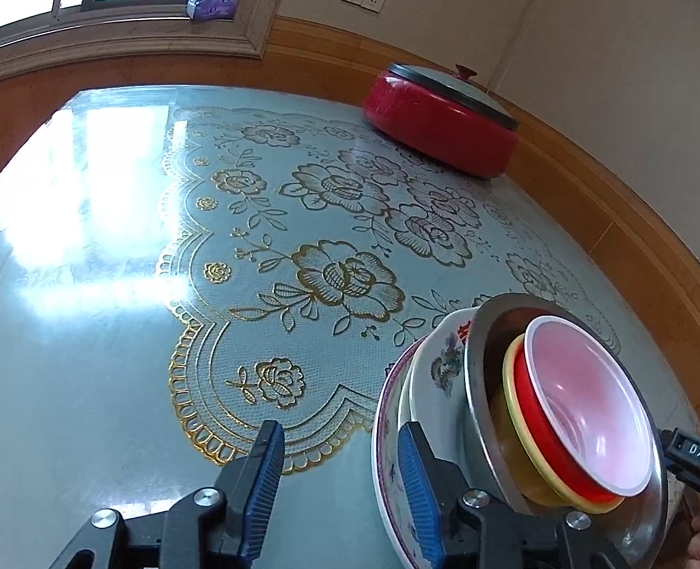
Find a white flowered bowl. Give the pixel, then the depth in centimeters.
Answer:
(437, 373), 15.3 centimeters

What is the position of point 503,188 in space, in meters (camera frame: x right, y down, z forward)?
(0.332, -0.217, 0.699)

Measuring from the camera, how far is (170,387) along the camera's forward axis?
0.166m

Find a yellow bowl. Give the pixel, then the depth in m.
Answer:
[512, 414], 0.130 m

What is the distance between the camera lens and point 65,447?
117mm

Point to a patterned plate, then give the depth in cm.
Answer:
(389, 486), 13.0 cm

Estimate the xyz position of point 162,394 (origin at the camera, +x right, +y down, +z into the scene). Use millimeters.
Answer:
(-100, 56, 161)

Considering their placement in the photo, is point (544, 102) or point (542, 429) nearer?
point (542, 429)

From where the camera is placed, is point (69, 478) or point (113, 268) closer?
point (69, 478)

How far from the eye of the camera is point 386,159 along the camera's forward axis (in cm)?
54.0

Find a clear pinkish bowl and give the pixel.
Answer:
(588, 403)

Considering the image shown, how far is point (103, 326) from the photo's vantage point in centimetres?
17.6

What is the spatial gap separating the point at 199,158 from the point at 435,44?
142.1cm

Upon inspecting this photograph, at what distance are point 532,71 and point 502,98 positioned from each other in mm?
233

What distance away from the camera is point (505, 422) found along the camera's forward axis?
13.3cm

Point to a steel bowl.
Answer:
(480, 395)

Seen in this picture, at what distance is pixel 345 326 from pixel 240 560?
0.191m

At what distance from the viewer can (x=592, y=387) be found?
0.177 metres

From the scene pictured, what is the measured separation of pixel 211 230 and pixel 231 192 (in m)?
0.071

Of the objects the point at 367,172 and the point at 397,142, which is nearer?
the point at 367,172

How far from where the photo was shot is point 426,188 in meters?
0.506

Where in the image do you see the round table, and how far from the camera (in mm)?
[114, 338], 173 mm

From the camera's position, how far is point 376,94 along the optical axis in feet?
2.028
